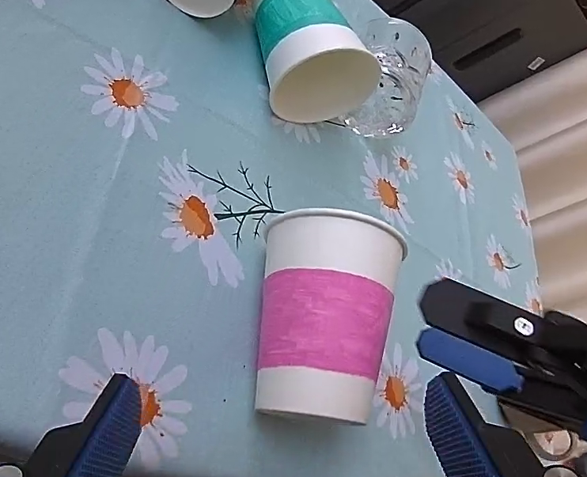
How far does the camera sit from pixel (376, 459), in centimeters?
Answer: 27.7
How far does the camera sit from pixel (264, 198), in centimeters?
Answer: 28.6
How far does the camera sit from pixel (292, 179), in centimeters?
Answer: 30.8
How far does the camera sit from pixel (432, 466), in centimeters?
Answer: 31.3
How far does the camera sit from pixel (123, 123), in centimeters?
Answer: 23.2
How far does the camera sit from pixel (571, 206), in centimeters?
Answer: 105.4
